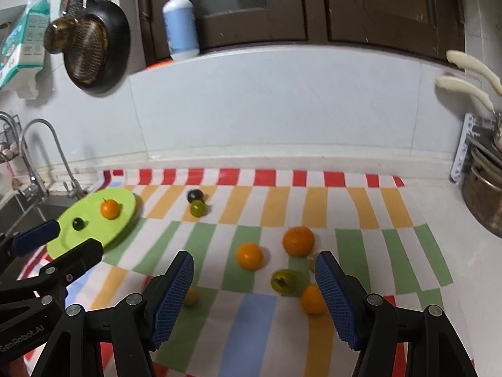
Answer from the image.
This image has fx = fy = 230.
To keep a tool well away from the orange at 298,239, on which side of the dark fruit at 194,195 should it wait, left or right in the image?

Left.

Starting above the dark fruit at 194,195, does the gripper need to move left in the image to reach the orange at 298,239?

No.

